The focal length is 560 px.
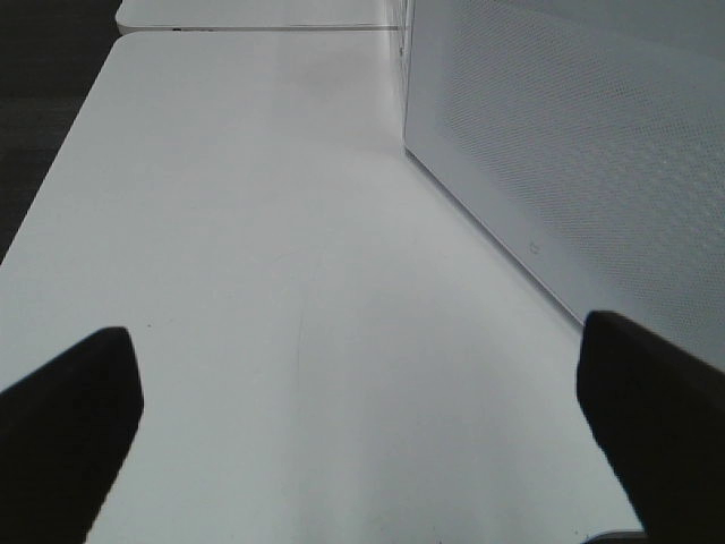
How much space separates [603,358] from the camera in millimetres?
112

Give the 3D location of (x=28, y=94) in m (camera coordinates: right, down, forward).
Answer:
(-1.167, -0.537, 1.987)

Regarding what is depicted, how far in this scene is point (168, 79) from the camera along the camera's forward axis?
644 mm

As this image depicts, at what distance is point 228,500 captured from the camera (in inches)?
13.52

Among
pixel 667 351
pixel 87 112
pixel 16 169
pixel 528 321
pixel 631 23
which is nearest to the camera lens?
pixel 667 351

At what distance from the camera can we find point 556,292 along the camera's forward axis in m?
0.424

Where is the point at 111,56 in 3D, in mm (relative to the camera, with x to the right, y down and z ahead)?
(-300, -230, 680)

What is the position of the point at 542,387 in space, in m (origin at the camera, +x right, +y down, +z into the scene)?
(0.125, 0.096, 0.386)

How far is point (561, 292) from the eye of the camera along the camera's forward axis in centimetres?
41.9

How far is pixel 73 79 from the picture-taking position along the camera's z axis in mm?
2037

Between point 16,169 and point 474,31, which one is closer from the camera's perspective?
point 474,31

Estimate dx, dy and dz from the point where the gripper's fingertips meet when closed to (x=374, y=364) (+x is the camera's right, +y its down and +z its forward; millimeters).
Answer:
(10, 52, 280)

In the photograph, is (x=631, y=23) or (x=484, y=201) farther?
(x=484, y=201)

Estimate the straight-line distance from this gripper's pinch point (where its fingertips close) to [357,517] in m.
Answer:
0.250

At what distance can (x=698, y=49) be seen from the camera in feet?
0.842

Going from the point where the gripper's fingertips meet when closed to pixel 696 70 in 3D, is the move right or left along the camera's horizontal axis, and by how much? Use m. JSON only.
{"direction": "right", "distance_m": 0.156}

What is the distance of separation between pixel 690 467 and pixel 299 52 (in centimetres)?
65.6

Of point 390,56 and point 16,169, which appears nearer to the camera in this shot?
point 390,56

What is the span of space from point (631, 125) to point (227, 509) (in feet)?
1.053

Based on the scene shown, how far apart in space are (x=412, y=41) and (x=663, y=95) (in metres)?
0.223

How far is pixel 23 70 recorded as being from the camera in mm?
2089

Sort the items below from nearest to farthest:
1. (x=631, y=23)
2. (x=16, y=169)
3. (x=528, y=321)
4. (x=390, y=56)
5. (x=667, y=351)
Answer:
1. (x=667, y=351)
2. (x=631, y=23)
3. (x=528, y=321)
4. (x=390, y=56)
5. (x=16, y=169)

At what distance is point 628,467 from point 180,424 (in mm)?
328

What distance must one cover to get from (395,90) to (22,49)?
216.3 centimetres

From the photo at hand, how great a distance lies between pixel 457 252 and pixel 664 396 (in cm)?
37.4

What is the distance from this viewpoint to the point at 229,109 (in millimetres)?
603

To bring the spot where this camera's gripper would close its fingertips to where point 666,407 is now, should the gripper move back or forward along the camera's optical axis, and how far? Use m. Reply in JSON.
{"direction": "back", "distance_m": 0.028}
